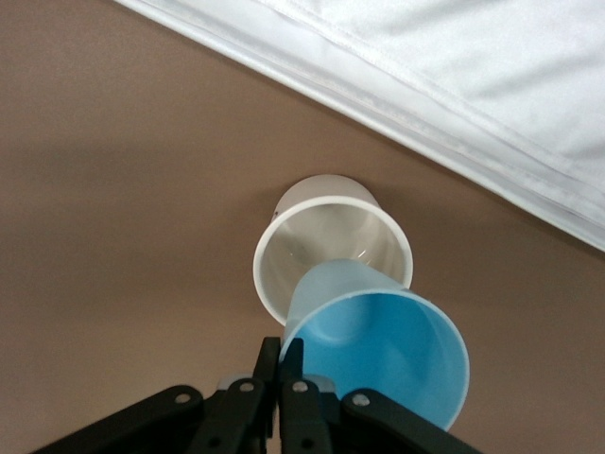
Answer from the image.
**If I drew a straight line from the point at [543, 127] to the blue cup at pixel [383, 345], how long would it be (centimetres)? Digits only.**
19.8

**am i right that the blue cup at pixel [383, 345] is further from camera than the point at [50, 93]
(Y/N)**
N.

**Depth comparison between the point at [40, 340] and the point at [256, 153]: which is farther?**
point at [40, 340]

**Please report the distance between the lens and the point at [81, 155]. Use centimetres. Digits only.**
27.9

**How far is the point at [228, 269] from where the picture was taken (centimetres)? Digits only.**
31.0

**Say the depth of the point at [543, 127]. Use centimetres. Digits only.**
26.3

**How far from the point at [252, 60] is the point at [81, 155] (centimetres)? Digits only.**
15.1

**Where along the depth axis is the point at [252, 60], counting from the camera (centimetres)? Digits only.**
24.8

